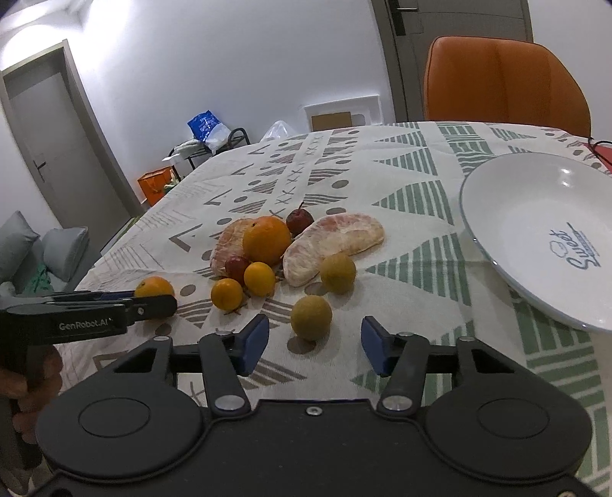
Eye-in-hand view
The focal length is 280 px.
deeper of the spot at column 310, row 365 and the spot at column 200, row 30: The spot at column 200, row 30
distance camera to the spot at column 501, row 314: 15 centimeters
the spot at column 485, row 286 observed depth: 17 centimeters
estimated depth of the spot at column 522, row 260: 17 centimeters
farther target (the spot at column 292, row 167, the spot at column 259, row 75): The spot at column 259, row 75
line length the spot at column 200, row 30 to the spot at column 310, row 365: 205 centimeters
